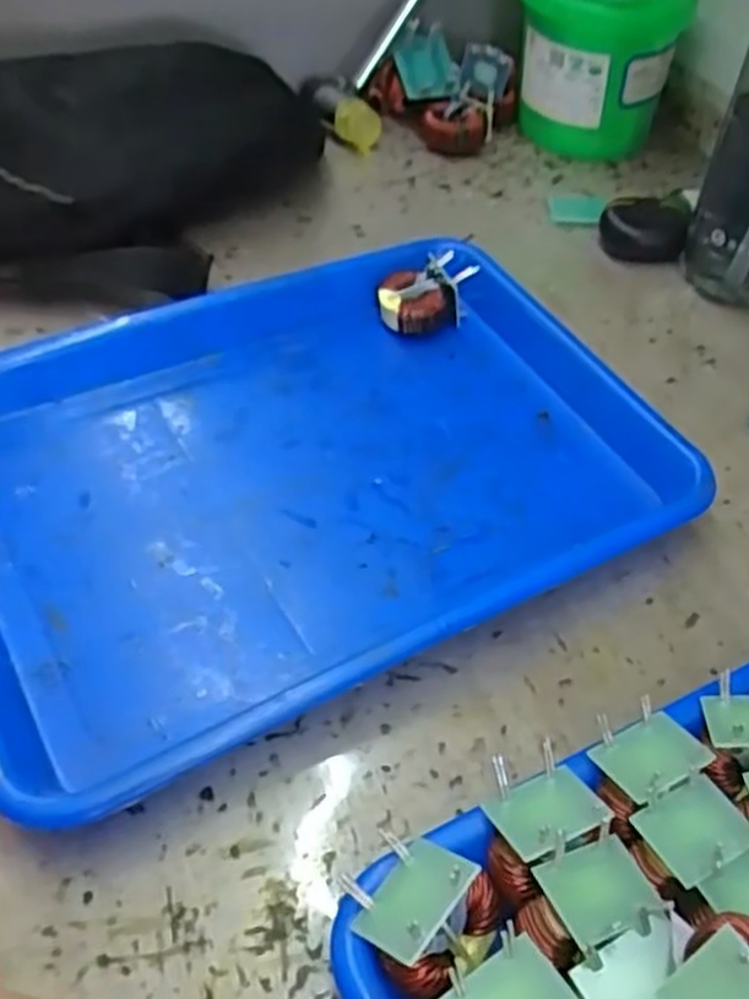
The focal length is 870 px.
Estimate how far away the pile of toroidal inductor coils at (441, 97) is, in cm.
65.2
